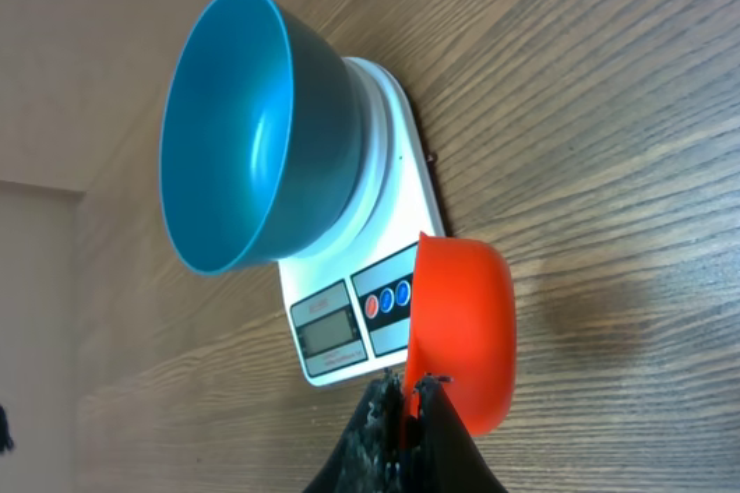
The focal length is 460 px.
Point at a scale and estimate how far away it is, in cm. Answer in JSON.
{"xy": [345, 277], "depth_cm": 30.1}
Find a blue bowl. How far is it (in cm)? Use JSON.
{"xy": [261, 143], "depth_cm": 33.9}
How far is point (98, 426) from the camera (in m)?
0.696
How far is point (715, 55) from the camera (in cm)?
19.0
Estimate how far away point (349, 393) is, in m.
0.325
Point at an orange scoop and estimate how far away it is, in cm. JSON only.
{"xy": [464, 292], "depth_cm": 12.4}
